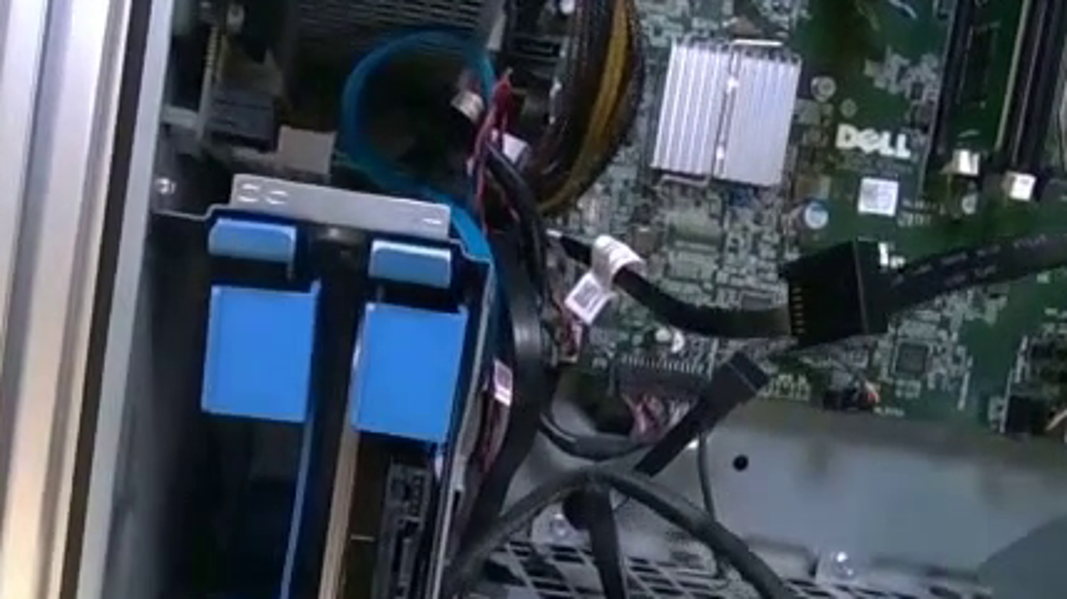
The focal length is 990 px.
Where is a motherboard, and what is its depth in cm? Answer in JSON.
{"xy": [1006, 356], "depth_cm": 34.1}
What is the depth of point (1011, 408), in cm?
34.0
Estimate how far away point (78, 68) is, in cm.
34.5
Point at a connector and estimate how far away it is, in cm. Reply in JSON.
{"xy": [834, 282], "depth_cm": 14.3}
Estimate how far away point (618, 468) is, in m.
0.336
